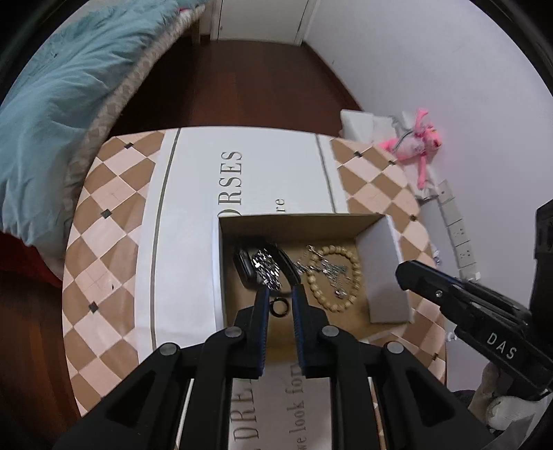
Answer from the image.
the point at (279, 164) rearward offset from the open white cardboard box at pixel (384, 273): 7.6 centimeters.
the point at (153, 205) range from camera: 23.0 centimeters.
depth separation the point at (275, 153) to the point at (390, 162): 5.9 centimeters.
